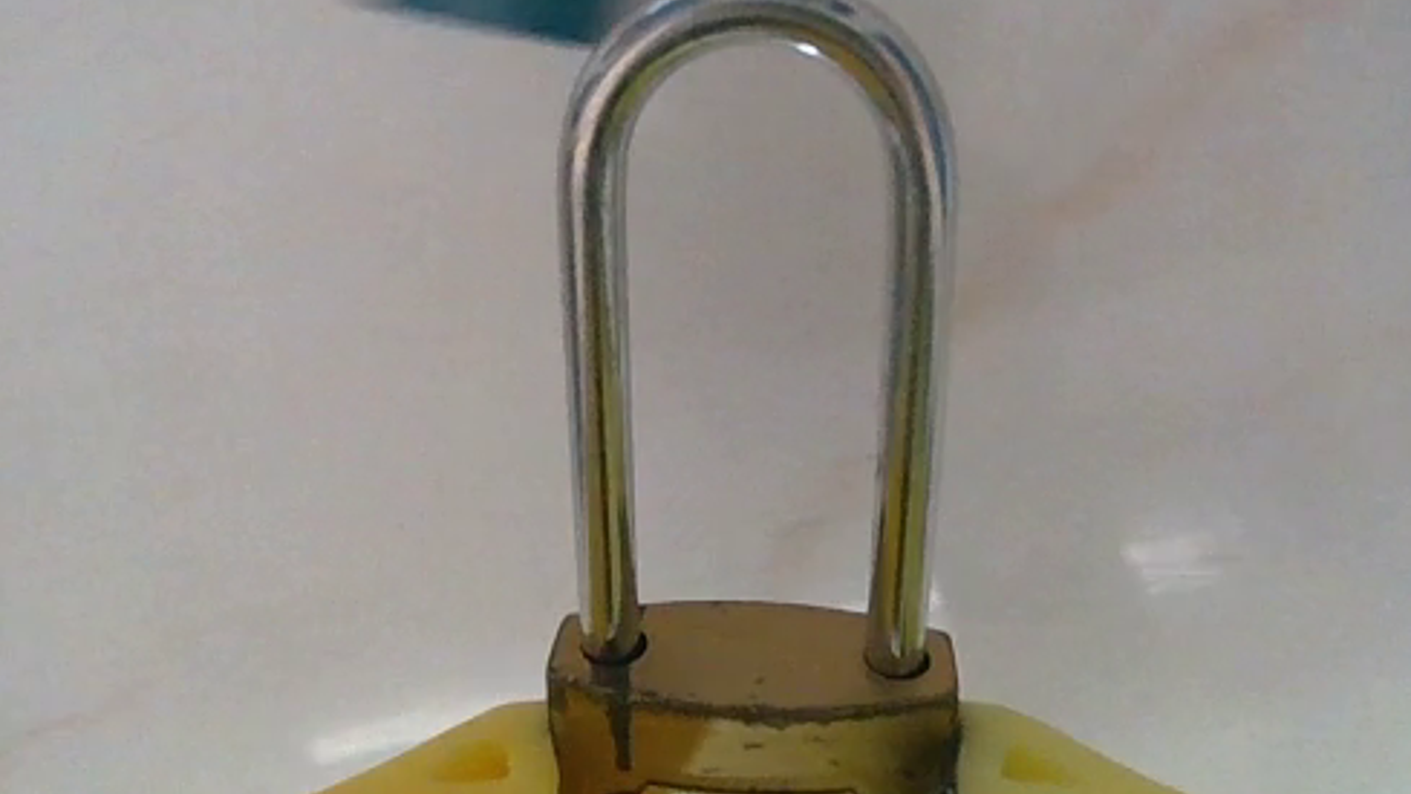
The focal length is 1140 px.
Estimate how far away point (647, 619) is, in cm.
9.2
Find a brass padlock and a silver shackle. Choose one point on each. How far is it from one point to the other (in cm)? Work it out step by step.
Brass padlock: at (754, 772), depth ≈ 7.9 cm
Silver shackle: at (714, 10), depth ≈ 7.0 cm
Gap across the image ≈ 5.0 cm
Depth gap = 7.9 − 7.0 = 0.9 cm
Total distance = √(gap across the image² + depth gap²) = √(5.0² + 0.9²) = 5.1 cm
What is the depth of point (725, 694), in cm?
8.1
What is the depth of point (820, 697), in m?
0.081
